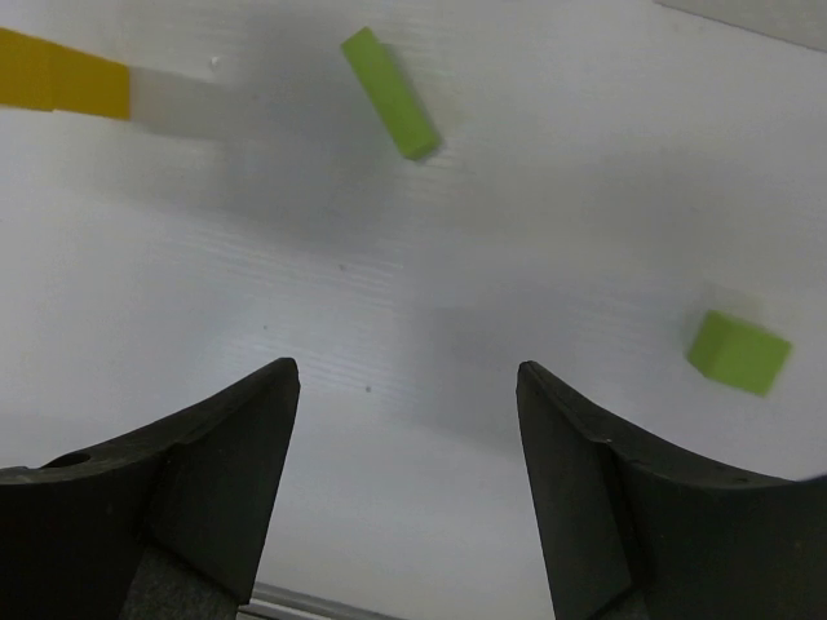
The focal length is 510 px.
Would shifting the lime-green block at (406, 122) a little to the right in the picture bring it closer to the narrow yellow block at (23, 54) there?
No
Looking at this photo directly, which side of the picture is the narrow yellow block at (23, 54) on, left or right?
Left
